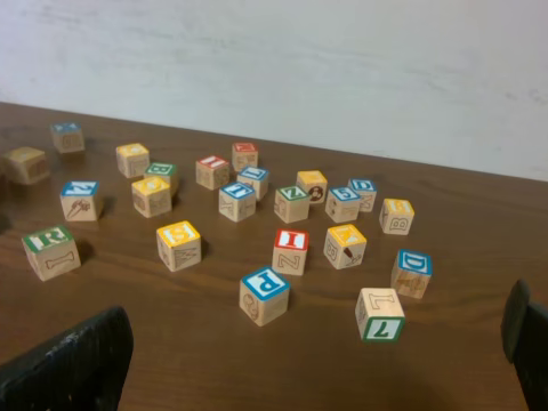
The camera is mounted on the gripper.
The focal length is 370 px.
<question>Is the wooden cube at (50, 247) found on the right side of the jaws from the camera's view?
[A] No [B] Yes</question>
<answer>[A]</answer>
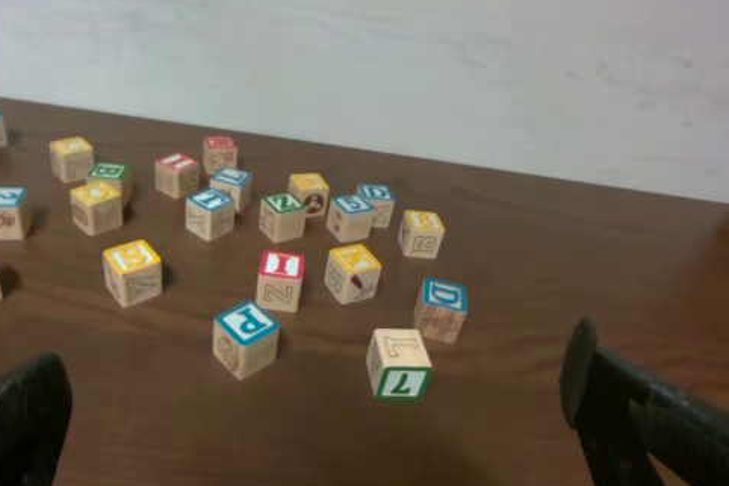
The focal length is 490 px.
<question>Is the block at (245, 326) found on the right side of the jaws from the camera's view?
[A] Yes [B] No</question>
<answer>[B]</answer>
